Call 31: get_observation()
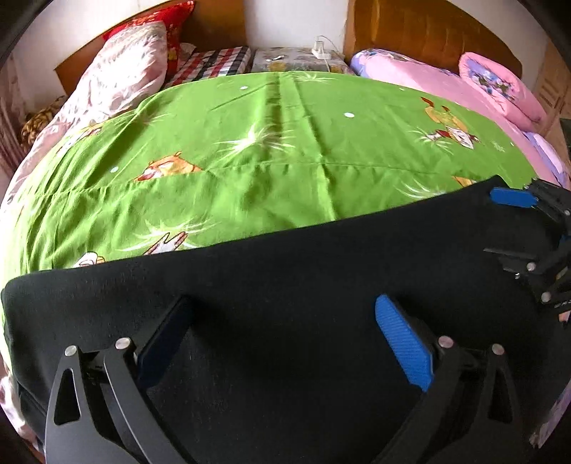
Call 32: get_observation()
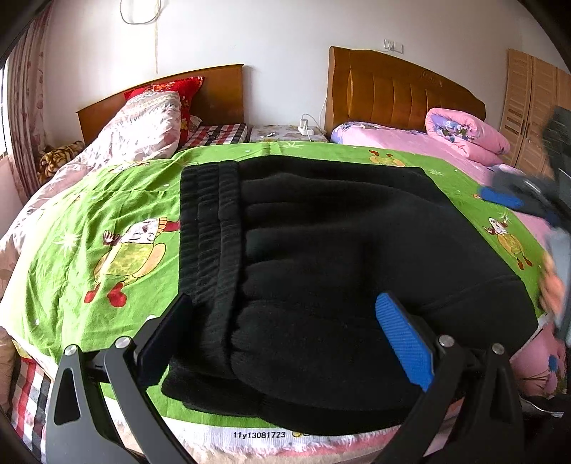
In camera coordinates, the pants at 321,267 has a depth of 121 mm.
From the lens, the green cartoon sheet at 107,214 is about 252 mm away.
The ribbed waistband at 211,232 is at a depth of 133 mm.
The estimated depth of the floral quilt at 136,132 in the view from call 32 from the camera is 894 mm.
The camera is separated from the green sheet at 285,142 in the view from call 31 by 186 mm.
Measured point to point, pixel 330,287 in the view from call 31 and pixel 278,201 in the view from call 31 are 70 mm apart.
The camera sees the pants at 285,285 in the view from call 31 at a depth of 117 mm.
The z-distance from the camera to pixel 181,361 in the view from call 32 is 77 mm.
